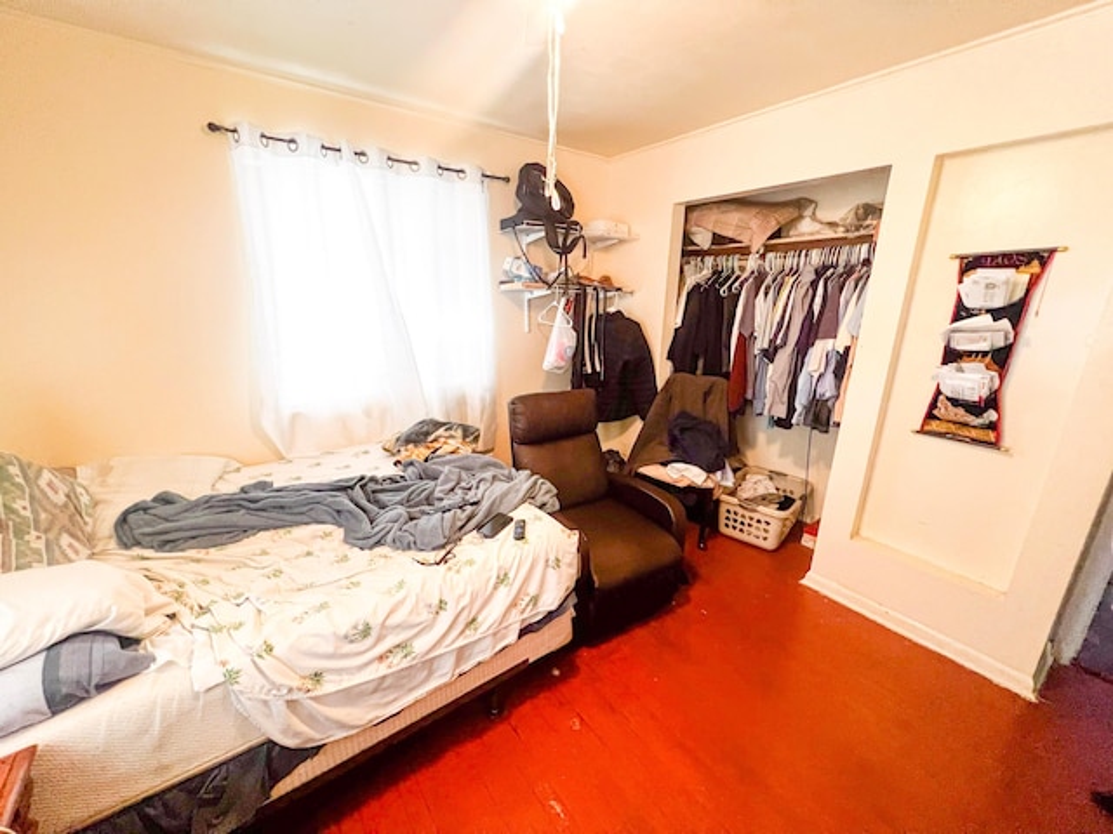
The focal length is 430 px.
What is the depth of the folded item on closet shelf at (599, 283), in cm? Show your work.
Endpoints: (572, 280), (621, 288)
Physical size ≈ 34.3 cm
Apparent size = √((621 − 572)² + (288 − 280)²) = 50 px
Depth = focal length × physical size ÷ apparent size = 430 × 34.3 ÷ 50 = 295.0 cm
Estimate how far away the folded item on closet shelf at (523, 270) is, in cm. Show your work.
Endpoints: (501, 268), (541, 269)
Physical size ≈ 24.3 cm
Apparent size = √((541 − 501)² + (269 − 268)²) = 40 px
Depth = focal length × physical size ÷ apparent size = 430 × 24.3 ÷ 40 = 261.2 cm
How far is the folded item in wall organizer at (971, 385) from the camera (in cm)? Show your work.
Endpoints: (934, 376), (999, 386)
Physical size ≈ 26.9 cm
Apparent size = √((999 − 934)² + (386 − 376)²) = 66 px
Depth = focal length × physical size ÷ apparent size = 430 × 26.9 ÷ 66 = 175.3 cm
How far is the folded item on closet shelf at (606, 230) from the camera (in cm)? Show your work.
Endpoints: (583, 229), (630, 230)
Physical size ≈ 30.7 cm
Apparent size = √((630 − 583)² + (230 − 229)²) = 47 px
Depth = focal length × physical size ÷ apparent size = 430 × 30.7 ÷ 47 = 280.9 cm
